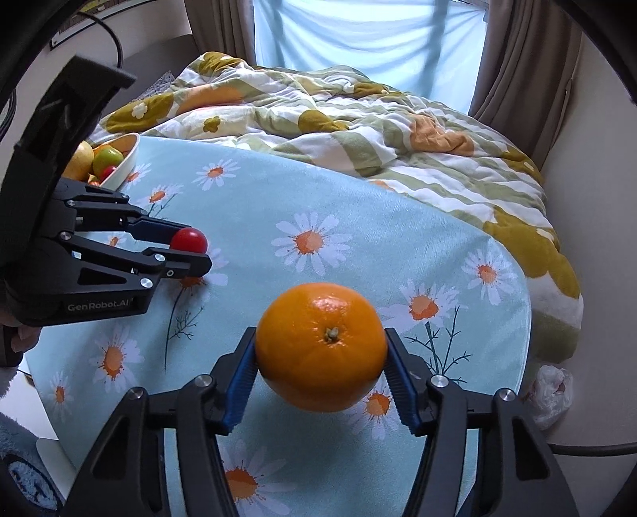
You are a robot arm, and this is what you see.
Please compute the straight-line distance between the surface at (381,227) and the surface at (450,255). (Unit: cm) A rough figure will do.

approximately 6 centimetres

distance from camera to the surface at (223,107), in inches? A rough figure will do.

approximately 25 inches

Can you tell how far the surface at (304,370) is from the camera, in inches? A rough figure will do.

approximately 3 inches

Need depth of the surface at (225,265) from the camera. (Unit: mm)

approximately 179 millimetres

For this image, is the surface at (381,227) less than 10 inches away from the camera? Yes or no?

yes

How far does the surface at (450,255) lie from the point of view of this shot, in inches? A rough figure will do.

approximately 7 inches

